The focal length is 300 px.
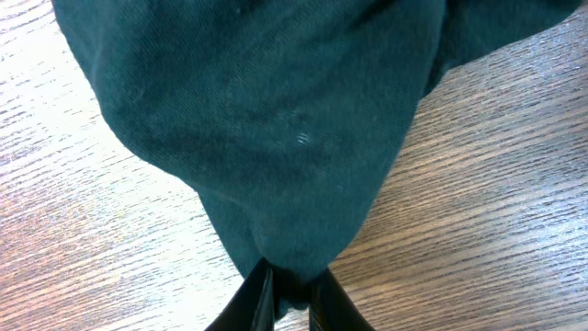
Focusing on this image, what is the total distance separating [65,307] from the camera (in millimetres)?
111

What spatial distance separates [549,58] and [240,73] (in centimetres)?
8.6

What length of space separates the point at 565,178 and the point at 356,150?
0.07 m

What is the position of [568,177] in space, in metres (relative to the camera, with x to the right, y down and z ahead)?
(0.082, 0.004, 0.088)

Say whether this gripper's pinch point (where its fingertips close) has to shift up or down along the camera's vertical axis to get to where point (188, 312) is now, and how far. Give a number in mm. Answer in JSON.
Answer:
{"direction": "down", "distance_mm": 19}

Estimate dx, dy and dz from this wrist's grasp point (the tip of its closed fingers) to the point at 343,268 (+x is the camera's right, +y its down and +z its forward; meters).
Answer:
(0.017, 0.001, 0.004)

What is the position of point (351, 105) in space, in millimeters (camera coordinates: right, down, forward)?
(15, -16, 78)

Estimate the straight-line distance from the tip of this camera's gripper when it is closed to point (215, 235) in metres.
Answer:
0.03

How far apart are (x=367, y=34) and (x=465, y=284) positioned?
0.08 metres

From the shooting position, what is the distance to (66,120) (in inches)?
3.82

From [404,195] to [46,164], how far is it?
12.0 centimetres

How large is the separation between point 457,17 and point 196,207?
94 millimetres

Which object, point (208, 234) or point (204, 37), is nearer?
point (204, 37)

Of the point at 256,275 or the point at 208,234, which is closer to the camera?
the point at 256,275

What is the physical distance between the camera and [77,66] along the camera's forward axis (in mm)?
94

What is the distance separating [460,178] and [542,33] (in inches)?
1.78

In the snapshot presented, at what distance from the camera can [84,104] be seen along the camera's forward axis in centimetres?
9.6

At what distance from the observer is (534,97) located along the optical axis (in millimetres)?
85

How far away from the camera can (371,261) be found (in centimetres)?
9.8

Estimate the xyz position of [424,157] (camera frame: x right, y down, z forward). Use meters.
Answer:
(0.040, -0.002, 0.090)

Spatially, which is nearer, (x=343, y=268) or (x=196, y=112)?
(x=196, y=112)

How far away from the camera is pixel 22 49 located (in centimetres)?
9.4

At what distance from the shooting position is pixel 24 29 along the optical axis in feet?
0.30

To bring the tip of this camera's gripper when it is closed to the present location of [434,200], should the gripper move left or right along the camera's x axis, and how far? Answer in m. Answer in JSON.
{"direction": "right", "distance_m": 0.045}

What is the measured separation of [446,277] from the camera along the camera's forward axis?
9.7 centimetres
